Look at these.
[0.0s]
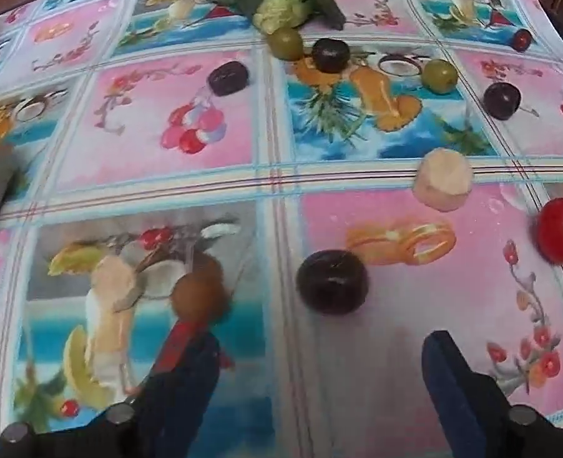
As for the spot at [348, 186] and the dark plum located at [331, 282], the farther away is the spot at [348, 186].
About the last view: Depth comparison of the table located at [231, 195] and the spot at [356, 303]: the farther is the table located at [231, 195].
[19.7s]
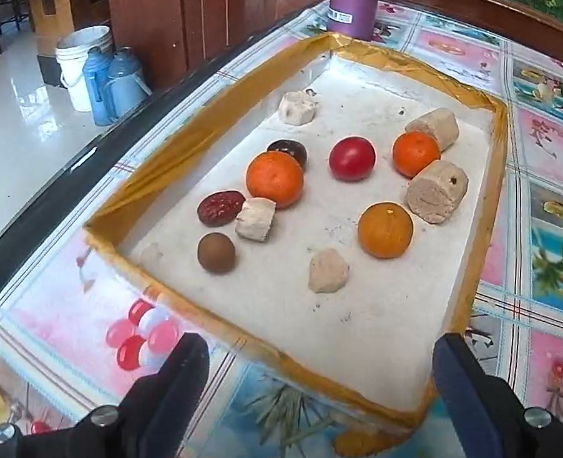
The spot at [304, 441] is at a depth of 15.3 cm.
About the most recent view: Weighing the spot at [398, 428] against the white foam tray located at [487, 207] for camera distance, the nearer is the spot at [398, 428].
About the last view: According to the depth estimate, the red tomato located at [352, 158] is 25.2 cm from the camera.
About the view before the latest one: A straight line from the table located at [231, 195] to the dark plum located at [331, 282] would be 7.5 cm long.
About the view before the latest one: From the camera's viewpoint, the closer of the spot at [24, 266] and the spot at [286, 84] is the spot at [24, 266].
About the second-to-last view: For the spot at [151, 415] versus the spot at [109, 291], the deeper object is the spot at [109, 291].
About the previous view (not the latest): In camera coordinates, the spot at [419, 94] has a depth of 23.8 cm.
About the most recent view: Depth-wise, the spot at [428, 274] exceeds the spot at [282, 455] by 6.6 cm.
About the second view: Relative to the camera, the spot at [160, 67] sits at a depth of 149.2 cm.
